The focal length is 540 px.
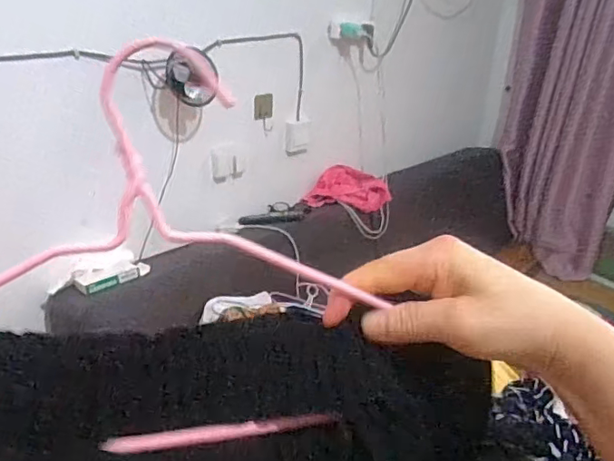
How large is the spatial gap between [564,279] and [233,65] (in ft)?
5.574

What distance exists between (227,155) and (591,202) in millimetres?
1476

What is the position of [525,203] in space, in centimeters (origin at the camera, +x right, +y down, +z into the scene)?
(93.5, -11.4, 230.7)

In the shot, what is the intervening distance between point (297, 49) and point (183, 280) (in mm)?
734

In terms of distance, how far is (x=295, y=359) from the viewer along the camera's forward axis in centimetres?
127.2

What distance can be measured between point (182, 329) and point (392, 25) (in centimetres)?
119.7

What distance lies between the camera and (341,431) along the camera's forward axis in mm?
1220

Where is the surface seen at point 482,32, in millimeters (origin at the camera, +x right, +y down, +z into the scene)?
(730, -823, 2239)

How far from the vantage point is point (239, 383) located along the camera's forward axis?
1.285 meters

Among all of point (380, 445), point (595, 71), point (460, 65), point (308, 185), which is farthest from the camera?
point (460, 65)

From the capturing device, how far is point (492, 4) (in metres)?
2.212

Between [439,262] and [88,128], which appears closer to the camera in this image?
[439,262]

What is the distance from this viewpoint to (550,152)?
217.8 cm

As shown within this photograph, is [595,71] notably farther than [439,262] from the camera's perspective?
Yes

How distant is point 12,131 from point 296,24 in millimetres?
840

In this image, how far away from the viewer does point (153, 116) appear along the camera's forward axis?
1.278m

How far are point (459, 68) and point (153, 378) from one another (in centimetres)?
173.7

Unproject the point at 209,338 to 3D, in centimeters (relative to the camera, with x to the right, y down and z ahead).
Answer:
(-23.5, 25.7, 129.0)

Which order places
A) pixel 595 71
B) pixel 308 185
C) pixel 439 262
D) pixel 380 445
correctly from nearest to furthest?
pixel 439 262
pixel 380 445
pixel 308 185
pixel 595 71

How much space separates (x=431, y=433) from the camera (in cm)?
111.8

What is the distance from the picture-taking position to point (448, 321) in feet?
0.985

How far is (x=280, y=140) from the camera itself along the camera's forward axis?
64.16 inches
